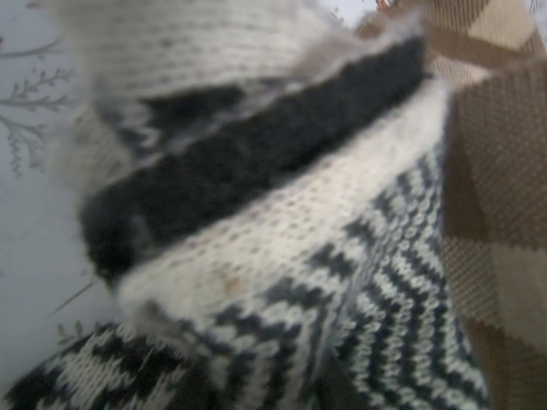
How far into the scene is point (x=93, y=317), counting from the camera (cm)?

roughly 9.6 cm

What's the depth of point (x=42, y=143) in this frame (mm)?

roughly 96 mm

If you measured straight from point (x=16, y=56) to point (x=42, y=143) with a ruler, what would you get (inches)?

roughly 1.5 in

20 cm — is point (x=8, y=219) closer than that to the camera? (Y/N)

Y

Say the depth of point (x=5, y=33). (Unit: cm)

roughly 9.6 cm

